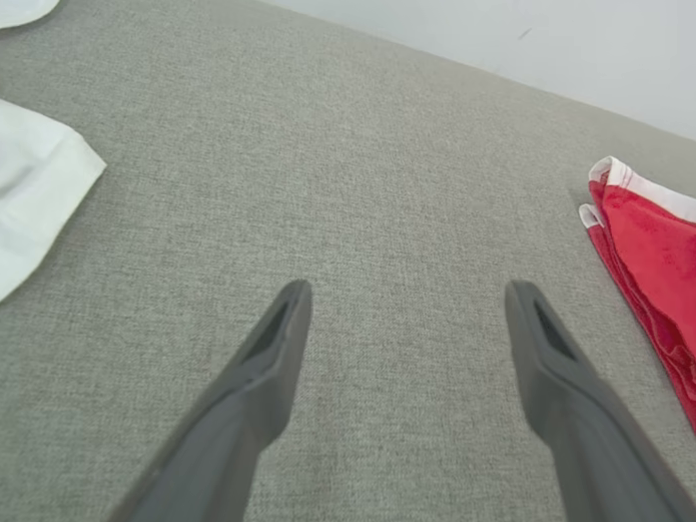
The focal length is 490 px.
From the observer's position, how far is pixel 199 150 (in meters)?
0.222

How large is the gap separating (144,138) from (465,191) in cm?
15.5

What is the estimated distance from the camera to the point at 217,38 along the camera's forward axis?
0.971 ft

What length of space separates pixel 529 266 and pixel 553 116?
0.201 meters

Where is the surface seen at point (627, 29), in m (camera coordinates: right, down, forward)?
(0.345, -0.288, 0.559)

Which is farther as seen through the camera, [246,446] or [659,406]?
[659,406]

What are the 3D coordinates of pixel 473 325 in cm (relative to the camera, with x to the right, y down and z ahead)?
(5.3, 2.7, 20.4)

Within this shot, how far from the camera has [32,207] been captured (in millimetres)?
165

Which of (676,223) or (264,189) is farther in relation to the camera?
(676,223)

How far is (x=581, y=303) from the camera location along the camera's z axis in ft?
0.757

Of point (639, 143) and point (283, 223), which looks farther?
point (639, 143)

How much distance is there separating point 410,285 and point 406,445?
0.066 metres

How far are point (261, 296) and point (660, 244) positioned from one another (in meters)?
0.218

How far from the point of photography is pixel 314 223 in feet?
0.698

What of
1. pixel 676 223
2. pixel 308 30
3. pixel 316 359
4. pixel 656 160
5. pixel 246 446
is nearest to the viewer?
pixel 246 446

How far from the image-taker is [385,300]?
0.199m

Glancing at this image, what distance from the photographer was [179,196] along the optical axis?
7.98 inches

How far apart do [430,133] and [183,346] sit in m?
0.188

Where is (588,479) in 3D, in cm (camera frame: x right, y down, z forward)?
(3.2, 2.9, 6.3)

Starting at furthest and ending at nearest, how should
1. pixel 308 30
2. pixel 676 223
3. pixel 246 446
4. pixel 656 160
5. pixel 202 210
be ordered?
pixel 656 160 > pixel 308 30 > pixel 676 223 > pixel 202 210 > pixel 246 446

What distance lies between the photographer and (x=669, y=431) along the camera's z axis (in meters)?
0.204

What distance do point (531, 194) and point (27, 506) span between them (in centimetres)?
25.8

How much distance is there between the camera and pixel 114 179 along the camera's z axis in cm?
19.9
